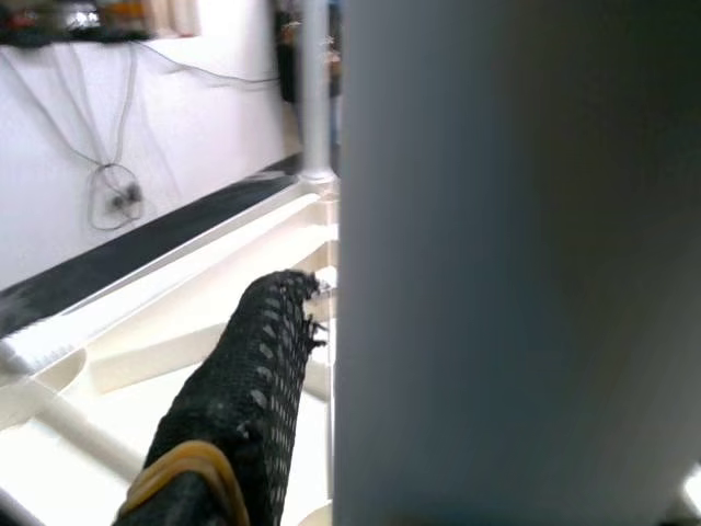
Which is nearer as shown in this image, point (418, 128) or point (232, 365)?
point (418, 128)

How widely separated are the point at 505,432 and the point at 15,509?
29.6cm

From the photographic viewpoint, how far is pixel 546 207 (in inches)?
1.64

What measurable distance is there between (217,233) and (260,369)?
0.444m

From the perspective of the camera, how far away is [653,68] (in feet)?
0.117

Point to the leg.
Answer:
(515, 264)

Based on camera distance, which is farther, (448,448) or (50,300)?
(50,300)

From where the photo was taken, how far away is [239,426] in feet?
0.211

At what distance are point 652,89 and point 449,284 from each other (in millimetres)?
25

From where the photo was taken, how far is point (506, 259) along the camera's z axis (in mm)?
44

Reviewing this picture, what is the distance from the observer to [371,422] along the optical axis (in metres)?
0.059

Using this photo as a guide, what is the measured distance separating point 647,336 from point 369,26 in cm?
4.3

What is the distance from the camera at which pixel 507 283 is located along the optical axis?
46 mm

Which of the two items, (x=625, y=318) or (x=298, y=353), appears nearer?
(x=625, y=318)

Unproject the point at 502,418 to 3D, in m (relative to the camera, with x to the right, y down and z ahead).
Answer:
(0.019, 0.020, 0.054)

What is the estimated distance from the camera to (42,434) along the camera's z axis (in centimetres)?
27.8

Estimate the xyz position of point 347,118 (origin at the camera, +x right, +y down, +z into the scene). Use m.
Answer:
(0.000, -0.013, 0.043)

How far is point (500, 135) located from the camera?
39 mm
